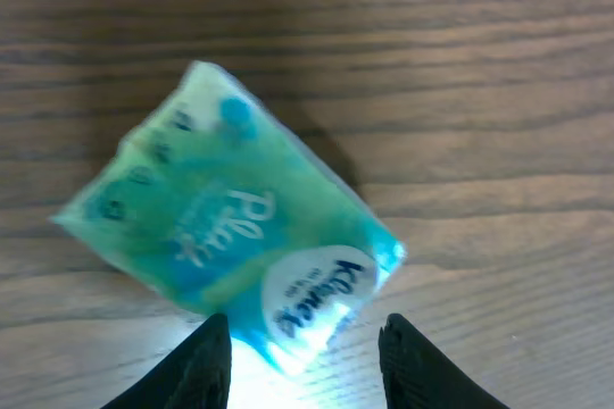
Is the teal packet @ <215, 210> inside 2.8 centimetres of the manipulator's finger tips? no
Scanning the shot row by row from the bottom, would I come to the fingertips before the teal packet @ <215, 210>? yes
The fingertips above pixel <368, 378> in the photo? yes
